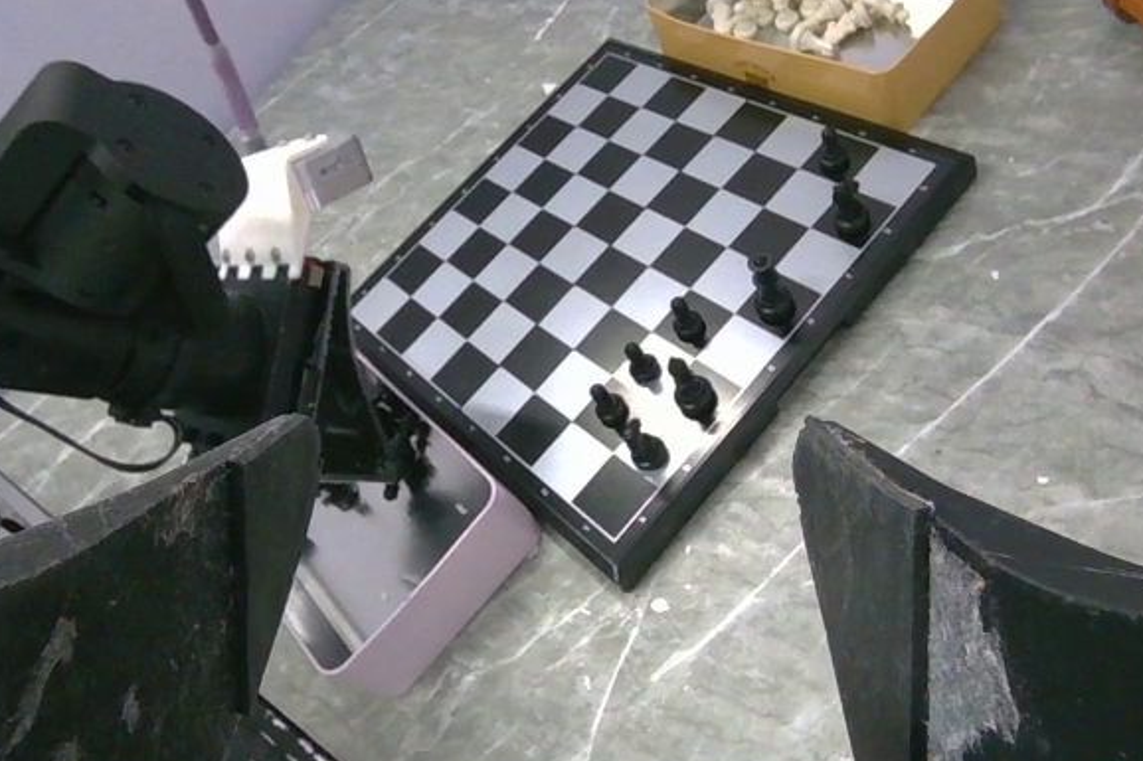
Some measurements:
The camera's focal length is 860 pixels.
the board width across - 27.6 centimetres
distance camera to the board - 51.5 centimetres
